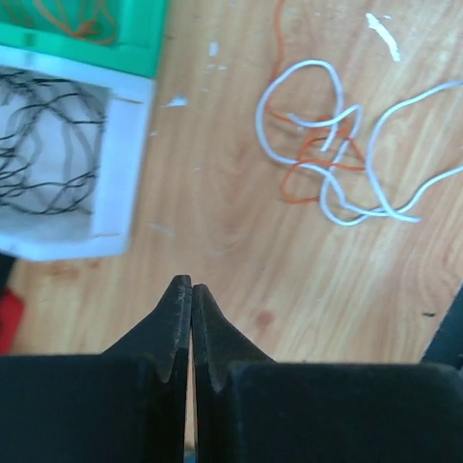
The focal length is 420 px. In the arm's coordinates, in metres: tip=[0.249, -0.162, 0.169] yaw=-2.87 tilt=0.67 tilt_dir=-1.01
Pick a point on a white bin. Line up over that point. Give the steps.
White bin: pixel (119, 164)
Spot straight below the gripper: (245, 212)
Offset right in the image: about -0.079 m
Offset up in the image: about 0.034 m
Image right, in the arm's axes = (cos(yaw), sin(yaw)) = (cos(-2.87), sin(-2.87)) = (-0.963, -0.268)
Image up, in the arm's axes = (-sin(yaw), cos(yaw)) = (0.268, -0.963)
Move = offset right * image right + offset up * image up = -0.079 * (-0.963, -0.268) + 0.034 * (0.268, -0.963) = (0.085, -0.012) m
Goal = tip + move = (0.249, -0.162) + (0.085, -0.012) = (0.334, -0.174) m
Length of the move = sqrt(0.085^2 + (-0.012)^2) = 0.086 m
Already lined up (within 0.02 m)? 0.086 >= 0.02, so no
